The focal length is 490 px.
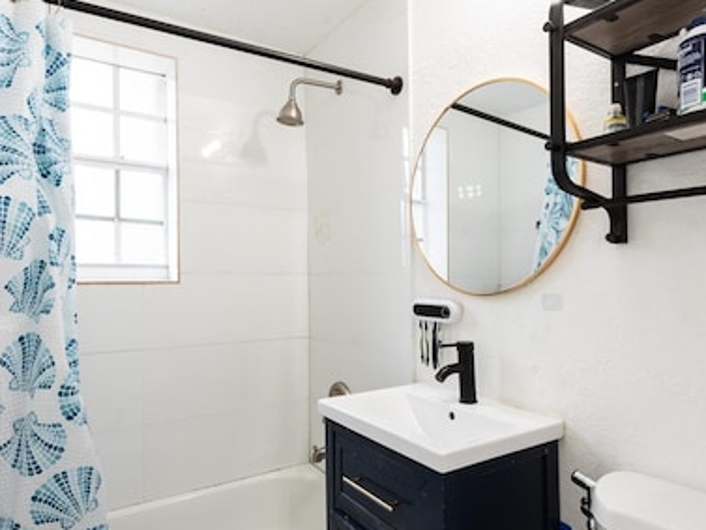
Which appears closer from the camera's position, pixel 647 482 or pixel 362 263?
pixel 647 482

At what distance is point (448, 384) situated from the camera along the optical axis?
155cm

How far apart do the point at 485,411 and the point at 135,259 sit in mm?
1541

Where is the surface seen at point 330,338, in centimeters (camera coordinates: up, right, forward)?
(-33, -10, 222)

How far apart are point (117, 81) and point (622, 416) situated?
2.16 metres

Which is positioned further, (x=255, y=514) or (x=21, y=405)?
(x=255, y=514)

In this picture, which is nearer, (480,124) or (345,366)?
(480,124)

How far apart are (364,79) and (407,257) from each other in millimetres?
648

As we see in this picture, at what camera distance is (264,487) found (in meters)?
2.22

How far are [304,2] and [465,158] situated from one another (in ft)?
3.37

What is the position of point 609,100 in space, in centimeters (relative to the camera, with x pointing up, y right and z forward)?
(38, 59, 112)

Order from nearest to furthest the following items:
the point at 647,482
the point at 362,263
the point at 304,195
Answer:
the point at 647,482
the point at 362,263
the point at 304,195

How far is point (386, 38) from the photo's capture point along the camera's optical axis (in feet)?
6.03

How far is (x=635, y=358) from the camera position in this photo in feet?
3.53

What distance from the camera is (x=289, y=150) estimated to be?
2372 mm

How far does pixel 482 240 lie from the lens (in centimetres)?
145

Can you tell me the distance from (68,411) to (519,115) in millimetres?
1438

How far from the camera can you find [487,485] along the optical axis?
41.5 inches

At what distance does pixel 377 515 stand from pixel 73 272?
103 cm

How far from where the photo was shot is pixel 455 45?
154cm

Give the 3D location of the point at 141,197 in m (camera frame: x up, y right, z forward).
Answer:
(0.29, -0.90, 2.09)

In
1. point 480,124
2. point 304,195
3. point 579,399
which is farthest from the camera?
point 304,195

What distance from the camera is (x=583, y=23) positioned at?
0.92 m
